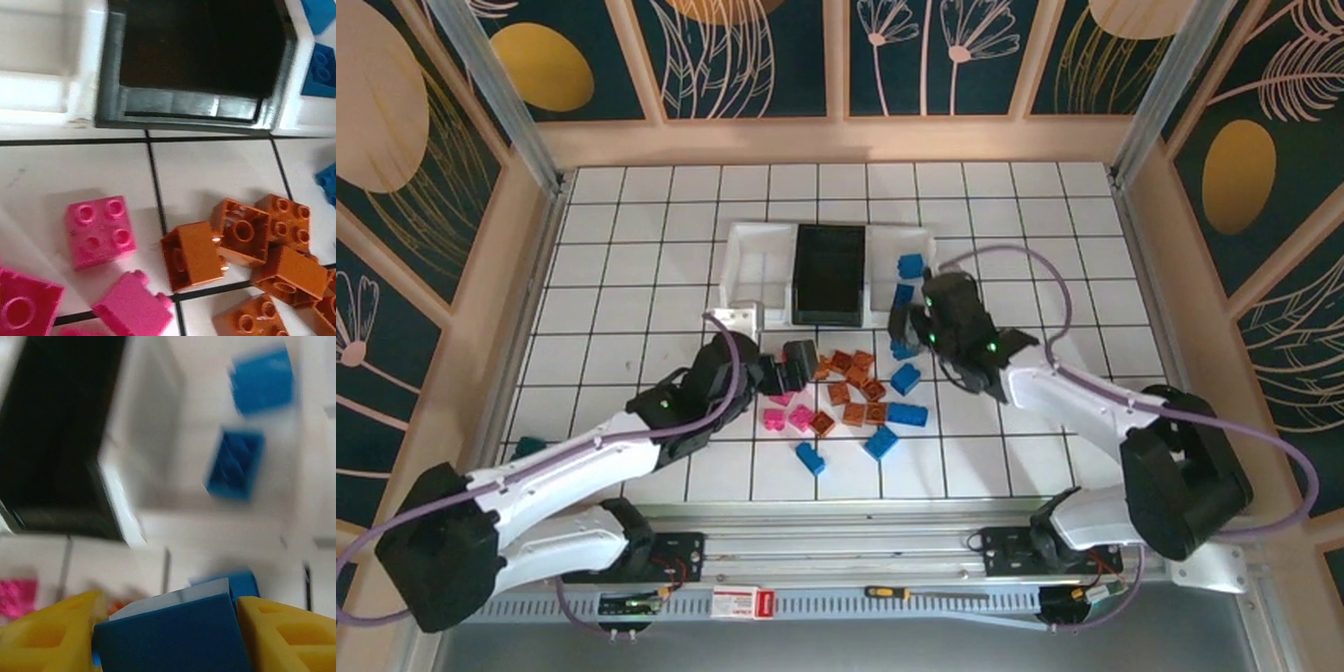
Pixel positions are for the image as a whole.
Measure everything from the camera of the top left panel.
What's the grasp width for the pink legos at (101,232)? [cm]
About 3.3 centimeters across.

The pink legos at (101,232) — depth? [cm]
Around 21.0 centimeters.

